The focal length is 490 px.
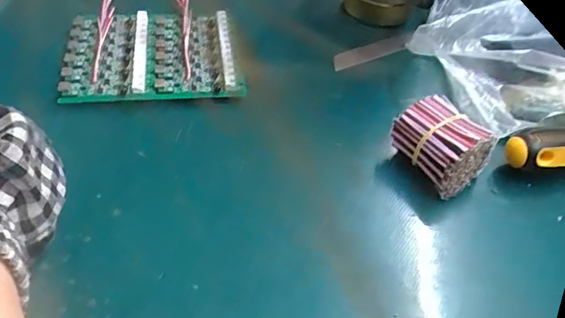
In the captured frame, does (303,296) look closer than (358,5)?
Yes

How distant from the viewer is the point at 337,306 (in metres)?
0.251

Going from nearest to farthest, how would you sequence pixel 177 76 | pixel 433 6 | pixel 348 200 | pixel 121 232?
1. pixel 121 232
2. pixel 348 200
3. pixel 177 76
4. pixel 433 6

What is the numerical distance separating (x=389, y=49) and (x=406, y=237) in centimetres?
17.7

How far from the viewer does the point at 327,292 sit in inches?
10.10

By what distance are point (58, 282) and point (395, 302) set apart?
0.561 ft

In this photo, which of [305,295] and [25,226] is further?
[305,295]

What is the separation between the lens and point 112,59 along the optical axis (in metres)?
0.359

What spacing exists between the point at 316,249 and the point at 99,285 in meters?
0.116

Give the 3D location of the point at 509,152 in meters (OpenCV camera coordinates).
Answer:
(0.142, -0.004, 0.309)

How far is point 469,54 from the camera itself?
1.191ft

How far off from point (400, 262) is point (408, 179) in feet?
0.223

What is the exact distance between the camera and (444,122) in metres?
0.294

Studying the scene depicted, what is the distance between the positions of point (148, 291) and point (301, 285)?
0.079m

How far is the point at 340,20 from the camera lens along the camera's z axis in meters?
0.449

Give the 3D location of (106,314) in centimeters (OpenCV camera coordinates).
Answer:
(-8.6, 7.6, 24.0)

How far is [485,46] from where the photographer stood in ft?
1.211

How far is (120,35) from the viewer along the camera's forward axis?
0.381 m

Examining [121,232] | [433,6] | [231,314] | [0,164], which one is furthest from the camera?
[433,6]

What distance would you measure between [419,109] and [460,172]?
0.151ft

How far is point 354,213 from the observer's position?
0.299m

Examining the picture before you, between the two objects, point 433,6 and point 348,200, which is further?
point 433,6

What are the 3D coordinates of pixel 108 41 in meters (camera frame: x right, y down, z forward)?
(-0.133, -0.089, 0.376)
